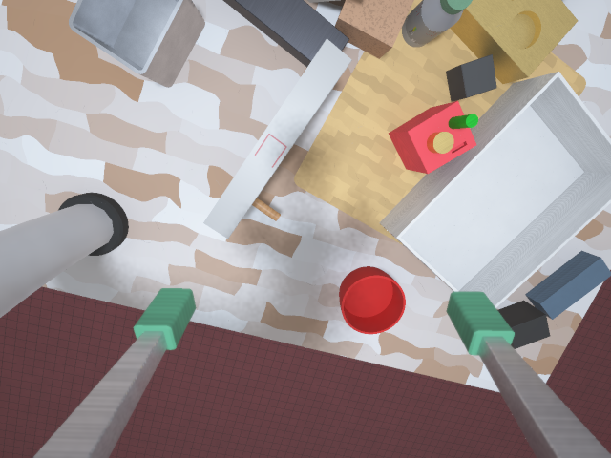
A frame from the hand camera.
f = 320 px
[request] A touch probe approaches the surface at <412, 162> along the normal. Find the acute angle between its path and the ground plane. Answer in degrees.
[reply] 0°
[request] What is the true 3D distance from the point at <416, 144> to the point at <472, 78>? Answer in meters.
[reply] 0.12 m
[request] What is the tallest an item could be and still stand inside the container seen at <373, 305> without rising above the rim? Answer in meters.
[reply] 0.04 m
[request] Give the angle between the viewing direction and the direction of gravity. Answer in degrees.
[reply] 15°
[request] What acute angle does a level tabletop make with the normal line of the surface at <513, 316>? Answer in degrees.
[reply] 0°
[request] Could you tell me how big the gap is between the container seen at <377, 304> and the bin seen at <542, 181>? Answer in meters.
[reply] 0.05 m
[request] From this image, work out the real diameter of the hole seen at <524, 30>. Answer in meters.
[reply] 0.04 m
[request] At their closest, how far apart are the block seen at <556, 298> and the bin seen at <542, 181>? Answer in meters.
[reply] 0.09 m
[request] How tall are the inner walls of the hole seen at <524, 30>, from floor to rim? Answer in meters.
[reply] 0.01 m
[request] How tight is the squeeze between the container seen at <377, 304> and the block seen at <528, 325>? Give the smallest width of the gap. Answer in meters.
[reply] 0.18 m
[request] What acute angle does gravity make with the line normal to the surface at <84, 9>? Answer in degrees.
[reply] 89°
